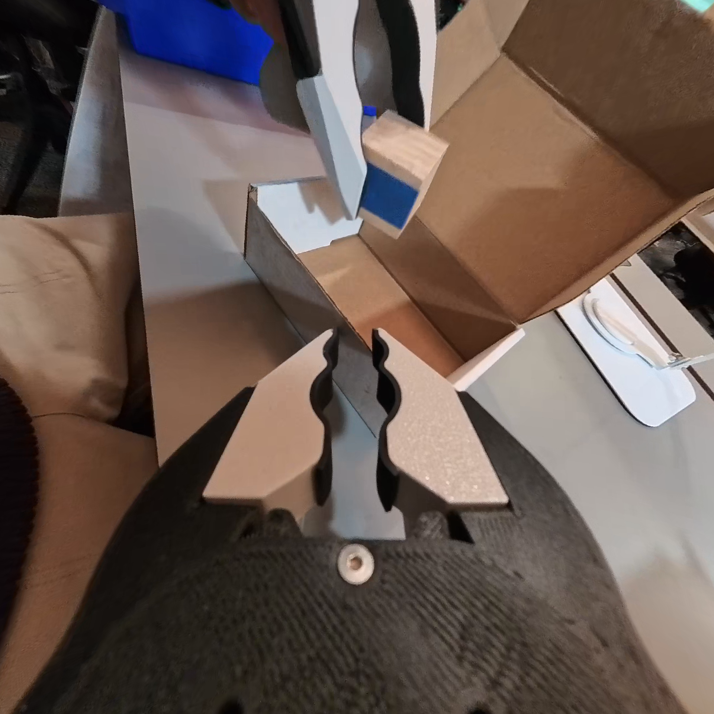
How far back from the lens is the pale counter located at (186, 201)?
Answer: 209 mm.
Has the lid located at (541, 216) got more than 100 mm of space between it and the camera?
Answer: Yes.
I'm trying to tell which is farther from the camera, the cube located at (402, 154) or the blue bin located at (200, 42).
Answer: The blue bin.
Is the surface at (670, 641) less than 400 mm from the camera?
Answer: Yes.
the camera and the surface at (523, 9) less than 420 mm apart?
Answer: Yes.
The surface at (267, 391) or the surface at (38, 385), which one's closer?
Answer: The surface at (267, 391).
